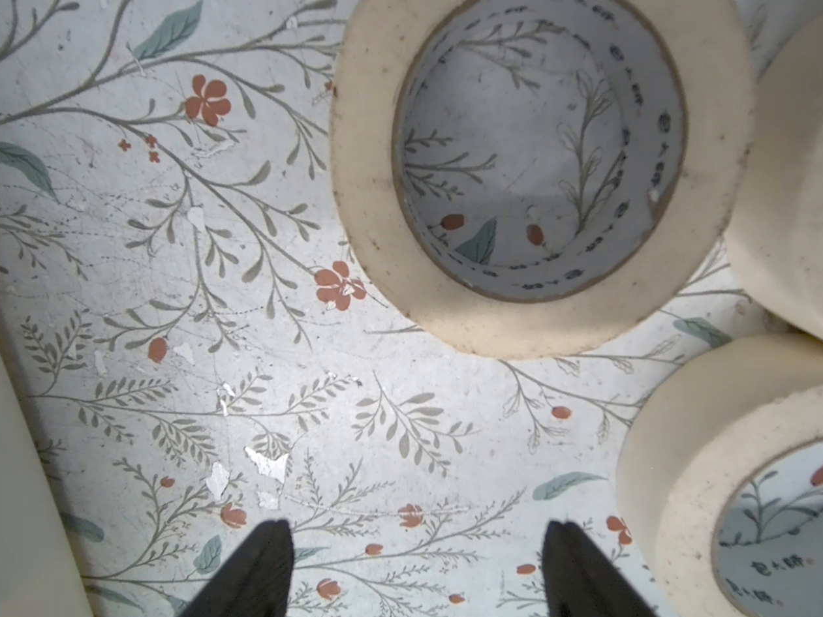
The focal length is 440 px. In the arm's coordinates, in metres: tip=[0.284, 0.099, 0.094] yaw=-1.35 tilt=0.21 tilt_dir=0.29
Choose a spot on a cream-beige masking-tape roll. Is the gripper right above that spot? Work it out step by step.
Cream-beige masking-tape roll: pixel (812, 488)
Where the gripper would land: (427, 369)
Error right in the image ≈ 0.172 m
Error up in the image ≈ -0.053 m
Image right, in the arm's axes = (cos(yaw), sin(yaw)) = (cos(-1.35), sin(-1.35)) = (0.219, -0.976)
Image up, in the arm's axes = (-sin(yaw), cos(yaw)) = (0.976, 0.219)
Move = error right × image right + error up × image up = 0.172 × (0.219, -0.976) + (-0.053) × (0.976, 0.219) = (-0.014, -0.179) m
New position = tip + move = (0.284, 0.099) + (-0.014, -0.179) = (0.270, -0.080) m
Length of the move = √((-0.014)² + (-0.179)²) = 0.180 m
Lined up (within 0.02 m)? 0.180 ≥ 0.02, so no
